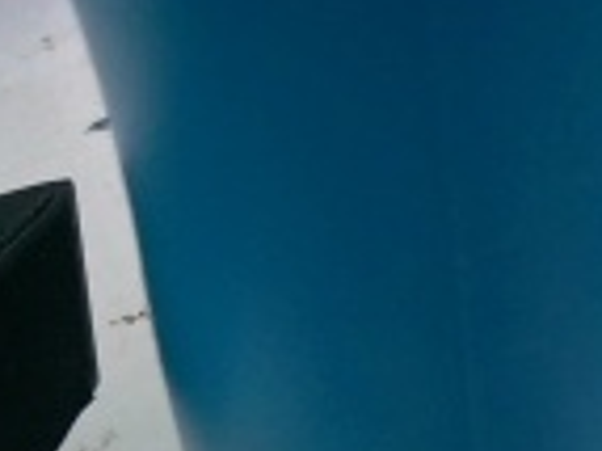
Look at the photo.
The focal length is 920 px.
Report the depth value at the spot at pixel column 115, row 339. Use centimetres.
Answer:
I'd say 19.6 centimetres.
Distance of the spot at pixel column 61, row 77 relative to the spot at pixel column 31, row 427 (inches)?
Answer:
Estimated: 8.5 inches.
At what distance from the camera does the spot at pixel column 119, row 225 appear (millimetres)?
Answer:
Maybe 226 millimetres.
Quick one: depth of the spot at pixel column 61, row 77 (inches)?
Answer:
11.4 inches from the camera.
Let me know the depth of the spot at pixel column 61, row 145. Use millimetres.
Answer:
Depth: 258 millimetres.
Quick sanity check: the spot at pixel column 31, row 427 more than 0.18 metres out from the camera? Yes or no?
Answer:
no
